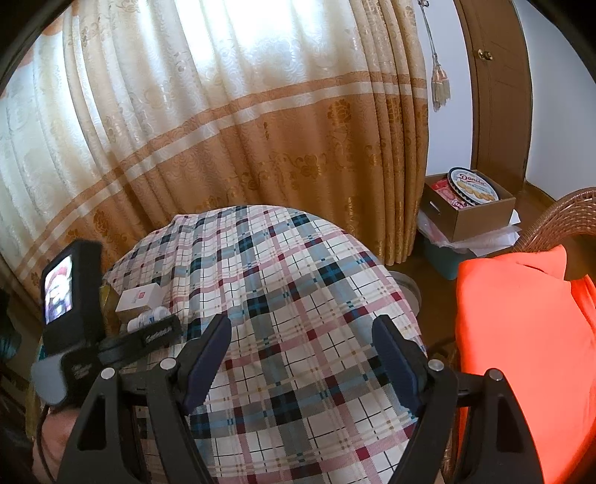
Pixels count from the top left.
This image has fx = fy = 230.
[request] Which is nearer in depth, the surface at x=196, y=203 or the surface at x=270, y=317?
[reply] Pretty sure it's the surface at x=270, y=317.
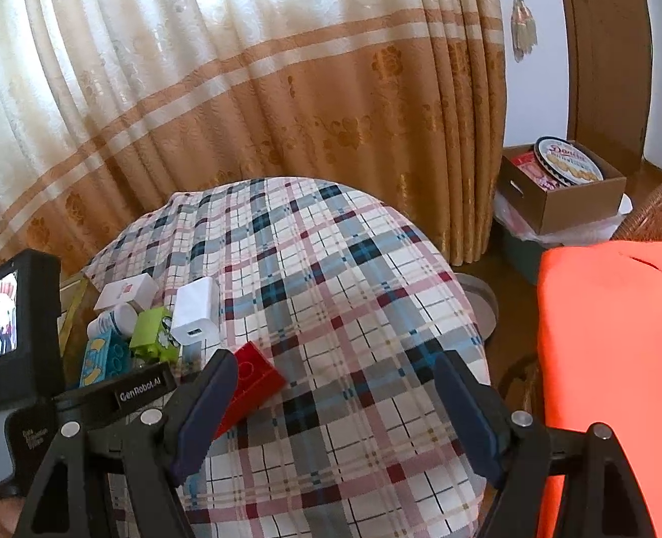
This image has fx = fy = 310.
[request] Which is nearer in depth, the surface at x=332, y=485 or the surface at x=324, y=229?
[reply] Pretty sure it's the surface at x=332, y=485.
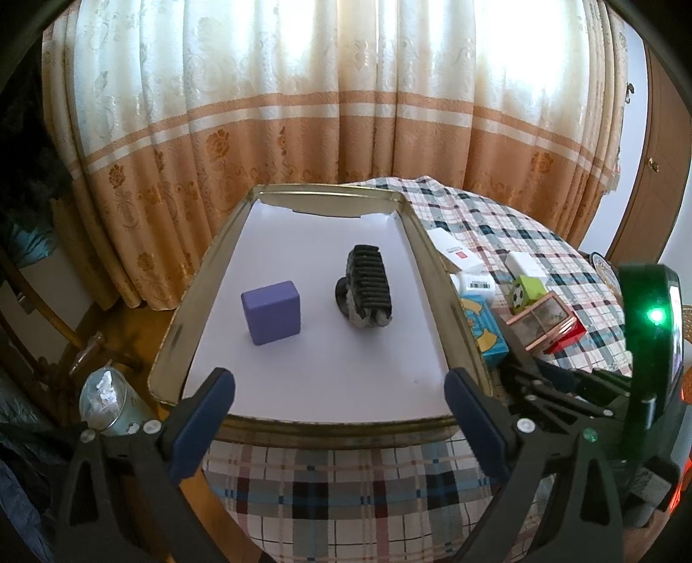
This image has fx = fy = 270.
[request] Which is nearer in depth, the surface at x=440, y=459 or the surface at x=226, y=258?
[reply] Pretty sure it's the surface at x=440, y=459.
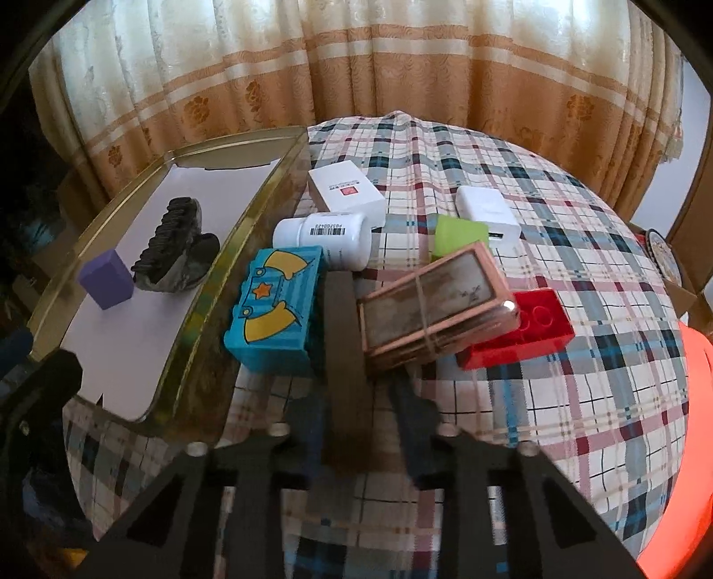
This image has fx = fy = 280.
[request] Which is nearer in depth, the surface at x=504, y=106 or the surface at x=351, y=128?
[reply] Pretty sure it's the surface at x=351, y=128.
